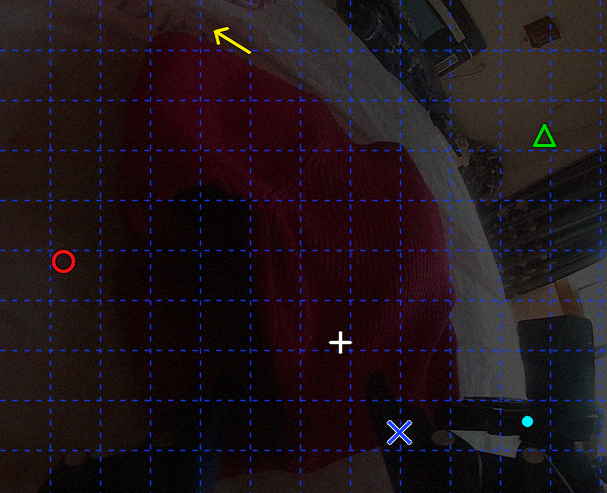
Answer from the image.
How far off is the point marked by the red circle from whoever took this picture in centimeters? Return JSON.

{"answer_cm": 9.1}

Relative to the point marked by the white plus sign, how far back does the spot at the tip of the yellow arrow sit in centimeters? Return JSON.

{"answer_cm": 11.1}

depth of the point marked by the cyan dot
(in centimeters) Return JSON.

{"answer_cm": 14.7}

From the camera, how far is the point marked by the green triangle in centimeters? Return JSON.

{"answer_cm": 202.3}

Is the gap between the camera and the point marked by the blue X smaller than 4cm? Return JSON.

{"answer": false}

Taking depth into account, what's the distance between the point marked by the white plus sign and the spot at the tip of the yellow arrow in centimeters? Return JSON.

{"answer_cm": 29.4}

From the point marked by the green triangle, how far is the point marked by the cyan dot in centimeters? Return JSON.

{"answer_cm": 290.7}

